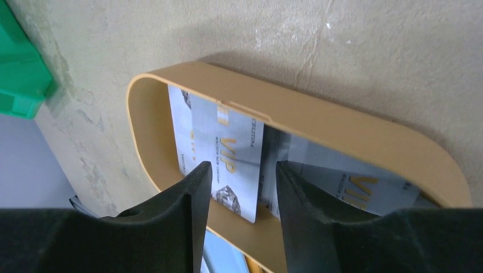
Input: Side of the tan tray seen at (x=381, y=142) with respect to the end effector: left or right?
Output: Right
